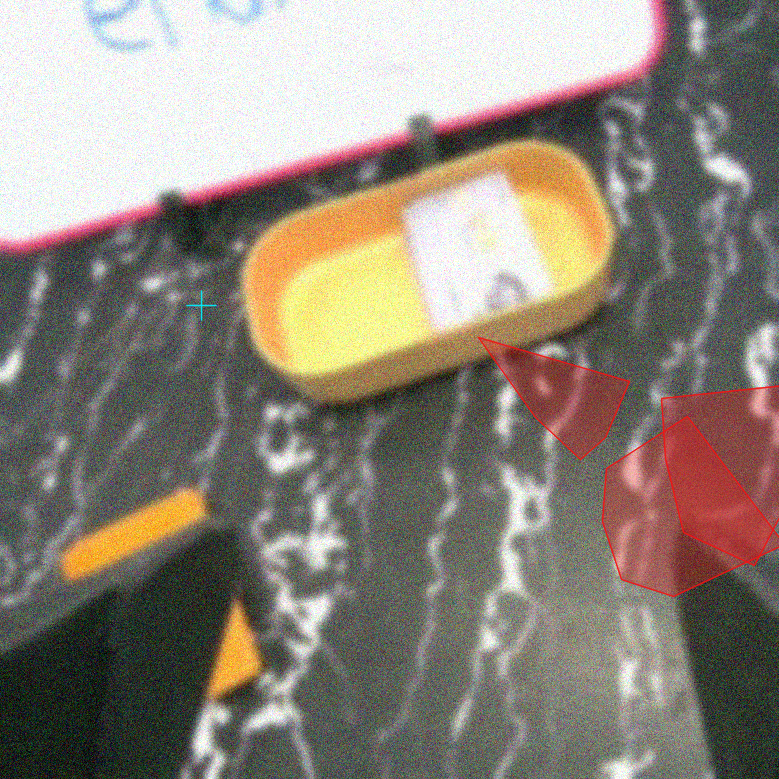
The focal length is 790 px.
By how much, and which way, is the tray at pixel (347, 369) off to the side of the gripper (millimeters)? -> left: 60
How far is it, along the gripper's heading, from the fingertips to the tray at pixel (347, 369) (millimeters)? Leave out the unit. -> 194
